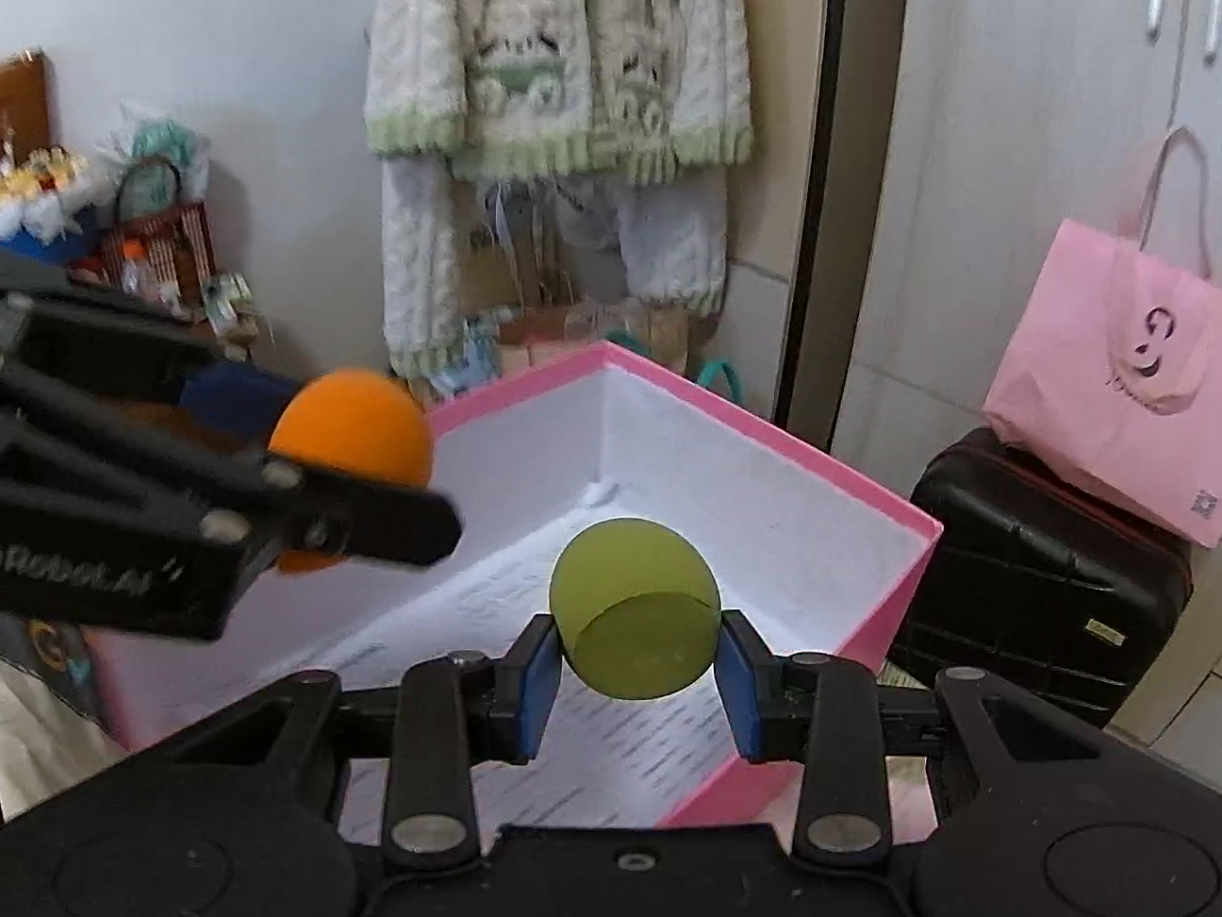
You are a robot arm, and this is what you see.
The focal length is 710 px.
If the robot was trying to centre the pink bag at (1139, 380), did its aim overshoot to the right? no
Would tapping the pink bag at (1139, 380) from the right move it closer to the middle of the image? yes
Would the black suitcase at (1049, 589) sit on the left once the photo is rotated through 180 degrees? yes
